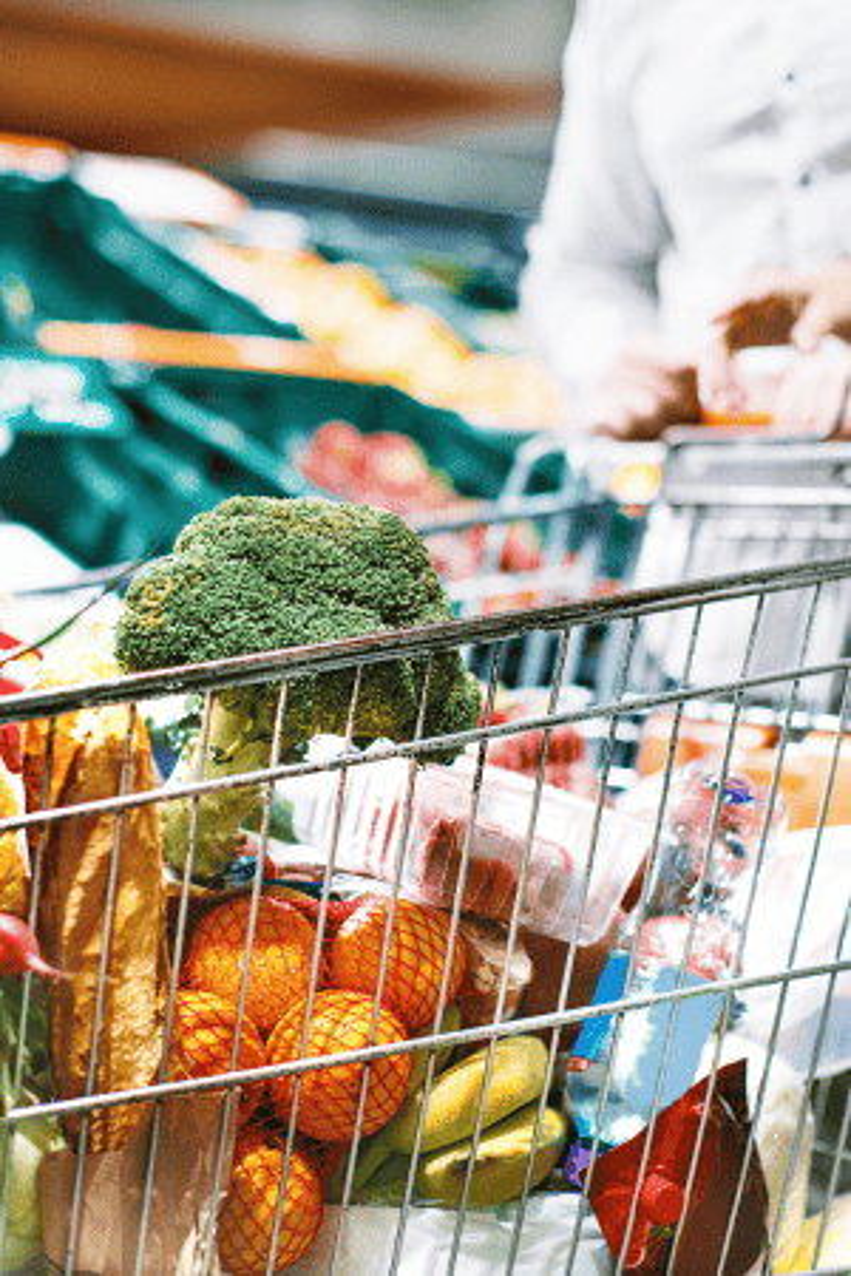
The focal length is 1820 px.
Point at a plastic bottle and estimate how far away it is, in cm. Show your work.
Pixel: (662, 965)
Edge pixels: (577, 1183), (736, 775)
Apparent span = sqrt((736 - 577)**2 + (1183 - 775)**2) = 438 px
Real span ~ 26.2 cm
Distance = focal length * real span / apparent span = 1820 * 26.2 / 438 = 108.9 cm
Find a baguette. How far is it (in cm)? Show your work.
Pixel: (86, 903)
Edge pixels: (86, 653), (114, 1146)
Apparent span = sqrt((114 - 86)**2 + (1146 - 653)**2) = 494 px
Real span ~ 23.8 cm
Distance = focal length * real span / apparent span = 1820 * 23.8 / 494 = 87.7 cm
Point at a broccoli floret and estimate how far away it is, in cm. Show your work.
Pixel: (290, 608)
Edge pixels: (163, 832), (404, 523)
Apparent span = sqrt((404 - 163)**2 + (832 - 523)**2) = 392 px
Real span ~ 20.2 cm
Distance = focal length * real span / apparent span = 1820 * 20.2 / 392 = 93.8 cm
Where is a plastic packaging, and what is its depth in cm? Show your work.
Pixel: (480, 840)
Edge pixels: (285, 795), (631, 880)
Apparent span = sqrt((631 - 285)**2 + (880 - 795)**2) = 356 px
Real span ~ 20.3 cm
Distance = focal length * real span / apparent span = 1820 * 20.3 / 356 = 103.8 cm
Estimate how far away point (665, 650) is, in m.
1.55
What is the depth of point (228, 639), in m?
0.91
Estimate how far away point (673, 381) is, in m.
1.58
